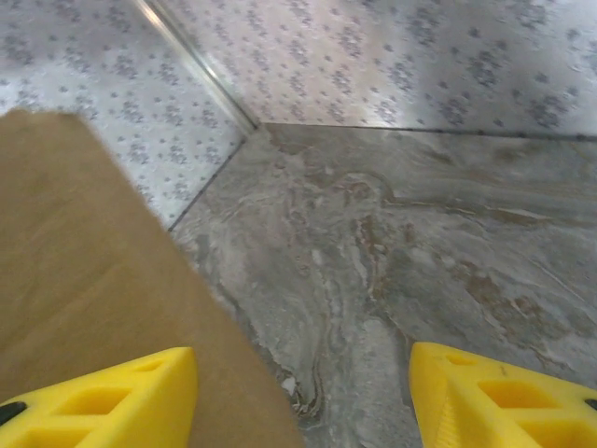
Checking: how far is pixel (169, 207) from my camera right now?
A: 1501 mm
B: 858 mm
B
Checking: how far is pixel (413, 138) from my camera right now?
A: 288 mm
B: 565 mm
B
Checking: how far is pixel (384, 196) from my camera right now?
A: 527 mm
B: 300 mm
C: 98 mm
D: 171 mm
A
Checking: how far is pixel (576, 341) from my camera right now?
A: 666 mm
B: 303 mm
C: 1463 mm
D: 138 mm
B
